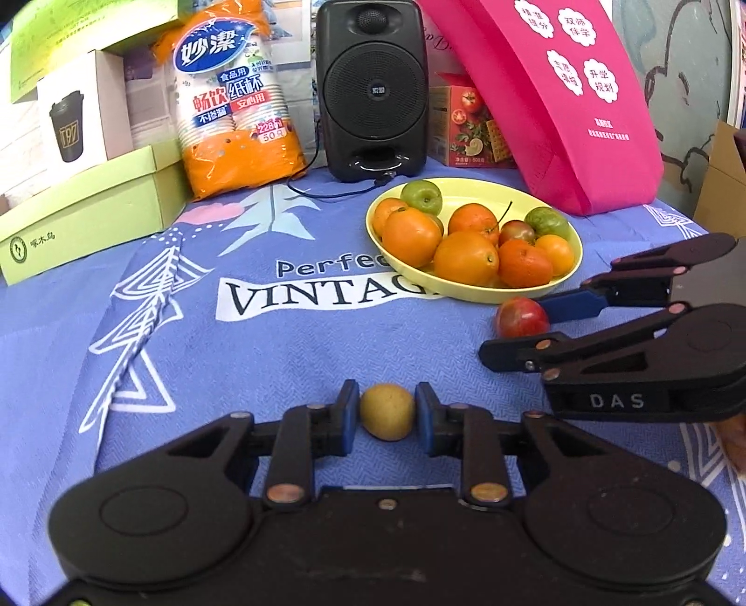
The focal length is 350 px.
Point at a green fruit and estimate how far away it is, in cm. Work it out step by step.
Location: (420, 194)
Opposite edges: (404, 186), (442, 203)
Apparent size = √((442 - 404)² + (203 - 186)²) = 42 px
Real size ≈ 3.4 cm
Depth = focal length × real size / apparent size = 350 × 3.4 / 42 = 28.3 cm
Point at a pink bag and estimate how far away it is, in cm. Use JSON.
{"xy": [550, 68], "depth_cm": 29.7}
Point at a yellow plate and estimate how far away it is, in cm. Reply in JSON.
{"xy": [459, 192], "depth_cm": 33.0}
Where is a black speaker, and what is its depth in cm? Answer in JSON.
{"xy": [371, 59], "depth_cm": 29.5}
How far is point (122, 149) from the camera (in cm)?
30.0
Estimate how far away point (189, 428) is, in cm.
13.4
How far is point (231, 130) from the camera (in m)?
0.323
